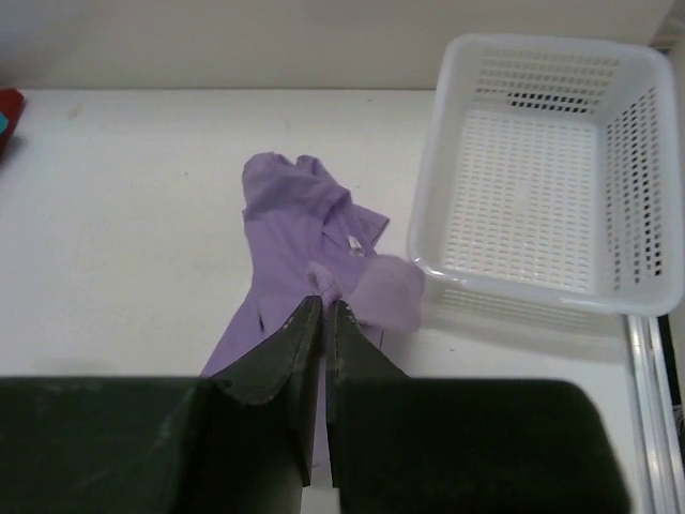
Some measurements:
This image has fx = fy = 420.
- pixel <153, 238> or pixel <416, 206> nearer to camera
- Pixel <416, 206>.
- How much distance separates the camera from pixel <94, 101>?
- About 0.720 meters.
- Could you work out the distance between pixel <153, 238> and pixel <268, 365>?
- About 0.575 meters.
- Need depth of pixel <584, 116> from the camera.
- About 0.583 meters.
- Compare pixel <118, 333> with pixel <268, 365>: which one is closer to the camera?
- Pixel <268, 365>.
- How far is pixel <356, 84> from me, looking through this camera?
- About 0.648 meters.
